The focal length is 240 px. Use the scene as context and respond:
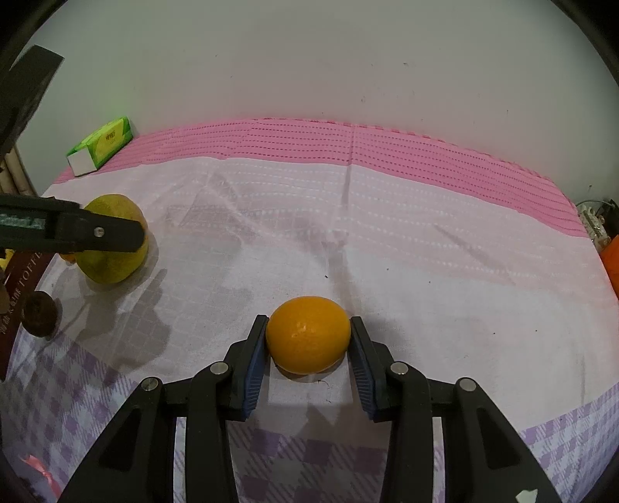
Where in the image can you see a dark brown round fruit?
(40, 314)

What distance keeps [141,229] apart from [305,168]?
165 millimetres

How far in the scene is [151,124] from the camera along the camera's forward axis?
34.8 centimetres

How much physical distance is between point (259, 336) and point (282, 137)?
10.85 inches

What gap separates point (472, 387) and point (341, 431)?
63 millimetres

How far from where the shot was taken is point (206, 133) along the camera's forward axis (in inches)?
12.41

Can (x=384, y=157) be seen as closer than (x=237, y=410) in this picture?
No

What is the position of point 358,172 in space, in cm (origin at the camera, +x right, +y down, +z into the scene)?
(5.2, -9.2, 22.8)

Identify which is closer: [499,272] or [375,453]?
[375,453]

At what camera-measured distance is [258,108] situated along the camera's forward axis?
327 mm

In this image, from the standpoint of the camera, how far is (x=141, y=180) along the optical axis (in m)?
0.235

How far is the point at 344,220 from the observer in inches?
6.99

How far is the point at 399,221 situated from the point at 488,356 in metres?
0.124

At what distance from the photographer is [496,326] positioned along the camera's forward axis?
0.122 metres

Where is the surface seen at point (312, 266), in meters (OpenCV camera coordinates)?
(0.003, 0.002, 0.152)

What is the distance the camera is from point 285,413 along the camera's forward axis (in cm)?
9.7

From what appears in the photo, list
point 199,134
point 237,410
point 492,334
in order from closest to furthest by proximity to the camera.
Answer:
1. point 237,410
2. point 492,334
3. point 199,134

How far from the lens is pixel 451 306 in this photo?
13.3cm
